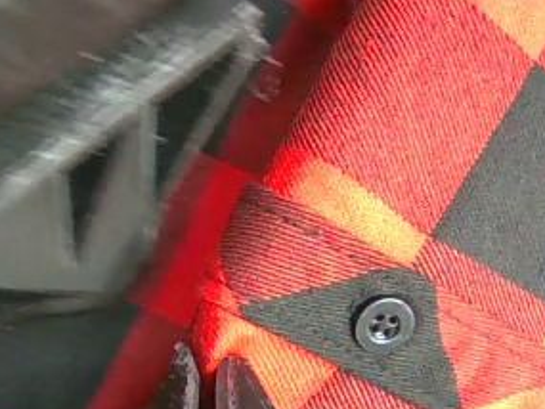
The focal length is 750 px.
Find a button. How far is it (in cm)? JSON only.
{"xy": [385, 325], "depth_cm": 15.4}
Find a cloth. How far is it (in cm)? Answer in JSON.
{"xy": [542, 115], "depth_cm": 15.7}
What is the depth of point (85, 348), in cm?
16.8
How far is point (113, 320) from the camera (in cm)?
16.7
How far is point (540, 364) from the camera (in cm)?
16.2
